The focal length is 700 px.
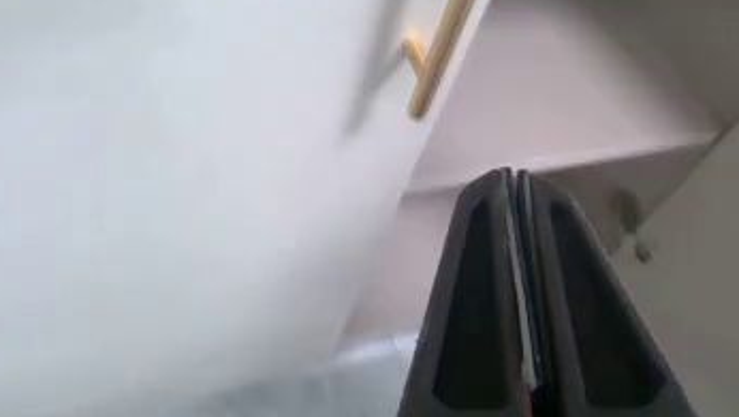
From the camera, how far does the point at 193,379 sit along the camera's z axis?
0.68 meters

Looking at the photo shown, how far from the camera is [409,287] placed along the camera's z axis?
816 mm

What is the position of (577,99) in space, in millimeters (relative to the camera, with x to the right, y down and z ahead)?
(204, -106, 661)

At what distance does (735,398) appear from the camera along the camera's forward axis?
29.59 inches

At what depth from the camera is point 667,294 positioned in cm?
78.8

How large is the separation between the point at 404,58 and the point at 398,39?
0.059 ft

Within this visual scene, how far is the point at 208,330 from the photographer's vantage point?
597mm

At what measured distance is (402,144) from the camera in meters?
0.47

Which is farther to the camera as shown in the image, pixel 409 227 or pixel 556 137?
pixel 409 227

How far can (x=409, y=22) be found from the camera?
36.3 cm

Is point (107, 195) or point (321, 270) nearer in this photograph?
point (107, 195)

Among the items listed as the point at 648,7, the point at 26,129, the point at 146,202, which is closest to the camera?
the point at 26,129

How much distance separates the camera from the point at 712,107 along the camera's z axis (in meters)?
0.68

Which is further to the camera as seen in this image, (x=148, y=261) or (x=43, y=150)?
(x=148, y=261)

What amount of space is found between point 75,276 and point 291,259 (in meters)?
0.15

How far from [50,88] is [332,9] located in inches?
5.03

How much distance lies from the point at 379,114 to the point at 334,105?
0.111 ft

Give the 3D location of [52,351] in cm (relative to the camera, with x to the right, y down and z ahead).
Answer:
(-22.7, 10.5, 53.3)

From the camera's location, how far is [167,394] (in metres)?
0.69

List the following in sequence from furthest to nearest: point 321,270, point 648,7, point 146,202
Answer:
1. point 648,7
2. point 321,270
3. point 146,202

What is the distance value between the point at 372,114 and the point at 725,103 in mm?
434

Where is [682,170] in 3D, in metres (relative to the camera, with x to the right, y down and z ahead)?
(0.343, -0.043, 0.725)

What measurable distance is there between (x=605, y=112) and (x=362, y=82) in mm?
357
